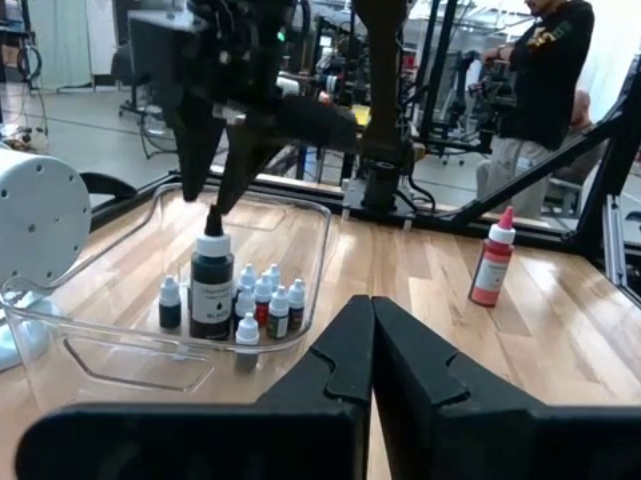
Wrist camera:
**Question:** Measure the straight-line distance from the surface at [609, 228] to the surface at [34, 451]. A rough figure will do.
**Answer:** approximately 34 inches

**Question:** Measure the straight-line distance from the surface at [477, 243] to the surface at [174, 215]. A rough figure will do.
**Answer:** approximately 20 inches

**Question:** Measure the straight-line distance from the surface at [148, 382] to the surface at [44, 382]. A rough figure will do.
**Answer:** approximately 3 inches

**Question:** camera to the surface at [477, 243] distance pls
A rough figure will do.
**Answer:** approximately 29 inches

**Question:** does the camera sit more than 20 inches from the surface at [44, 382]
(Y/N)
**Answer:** N

